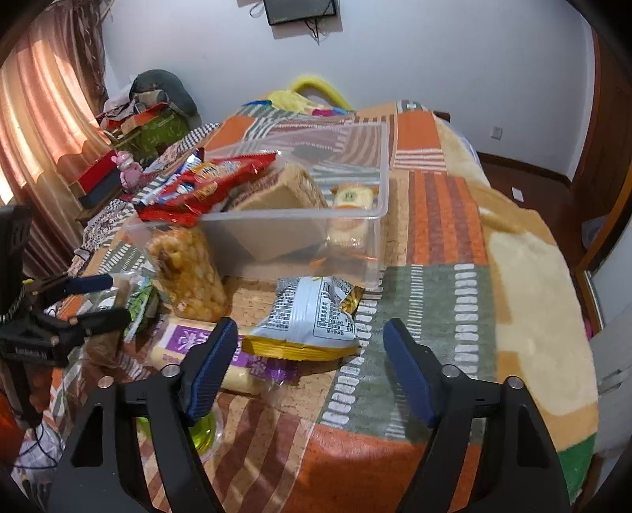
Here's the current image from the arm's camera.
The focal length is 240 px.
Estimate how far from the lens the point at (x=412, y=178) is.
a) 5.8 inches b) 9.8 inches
b
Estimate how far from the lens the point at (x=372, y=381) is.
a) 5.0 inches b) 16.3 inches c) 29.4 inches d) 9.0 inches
a
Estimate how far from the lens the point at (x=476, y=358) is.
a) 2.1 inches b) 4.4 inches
b
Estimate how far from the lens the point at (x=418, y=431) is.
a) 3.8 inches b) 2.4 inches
a
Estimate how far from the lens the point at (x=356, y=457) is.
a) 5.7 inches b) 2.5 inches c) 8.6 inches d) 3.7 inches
d
